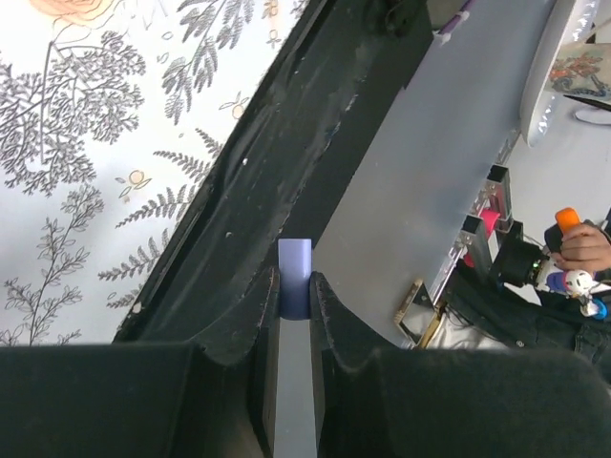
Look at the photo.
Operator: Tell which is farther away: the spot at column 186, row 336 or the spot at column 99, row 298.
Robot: the spot at column 186, row 336
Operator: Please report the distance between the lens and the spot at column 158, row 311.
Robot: 23.5 cm
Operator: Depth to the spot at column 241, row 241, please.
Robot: 26.7 cm
